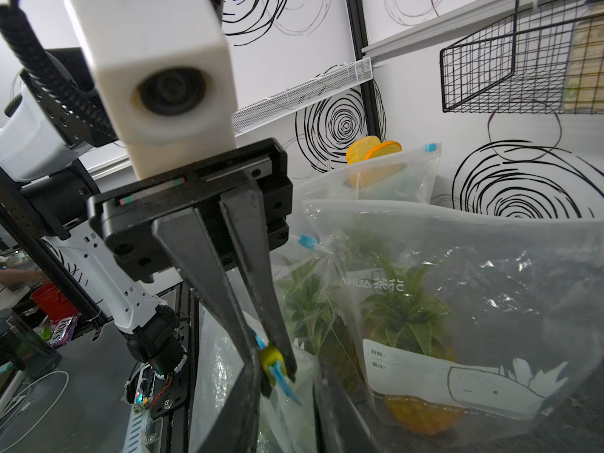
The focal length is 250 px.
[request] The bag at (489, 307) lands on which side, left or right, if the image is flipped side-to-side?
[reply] left
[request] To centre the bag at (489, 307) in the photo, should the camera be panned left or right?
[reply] right
